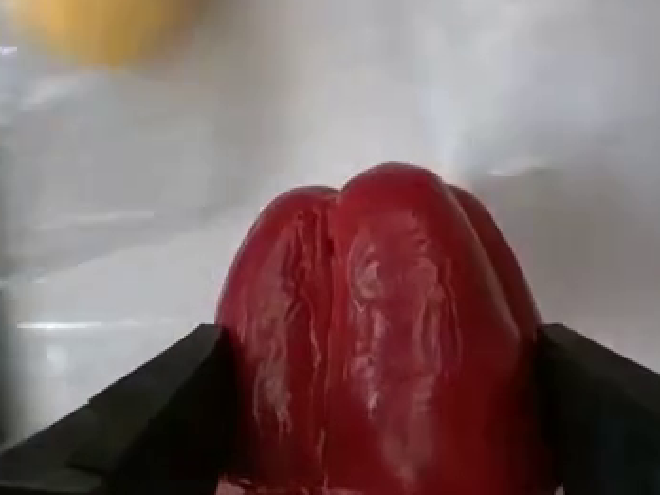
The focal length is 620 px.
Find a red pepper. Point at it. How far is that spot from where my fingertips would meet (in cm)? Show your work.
Where the fingertips would meet: pixel (383, 357), depth ≈ 11.0 cm
Red pepper: pixel (389, 484), depth ≈ 8.4 cm
Ahead = object depth - fingertip depth = 8.4 - 11.0 = -2.6 cm
Right of the fingertips ≈ -0.1 cm
Down from the fingertips ≈ 1.3 cm
Total distance = √(ahead² + right² + down²) = √((-2.6)² + (-0.1)² + 1.3²) = 2.9 cm
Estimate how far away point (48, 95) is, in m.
0.284
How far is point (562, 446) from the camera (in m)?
0.093
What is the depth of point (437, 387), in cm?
8.4
